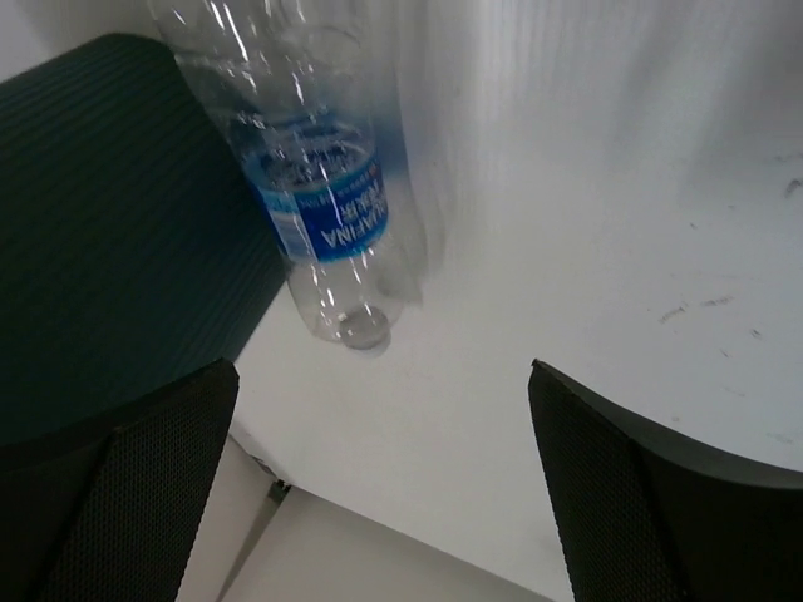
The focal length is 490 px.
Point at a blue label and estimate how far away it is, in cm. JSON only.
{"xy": [333, 222], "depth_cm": 20.0}
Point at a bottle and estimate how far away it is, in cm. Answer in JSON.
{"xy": [274, 68], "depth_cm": 22.3}
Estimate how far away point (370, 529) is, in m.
1.082
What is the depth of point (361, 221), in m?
0.208
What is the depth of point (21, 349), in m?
0.164
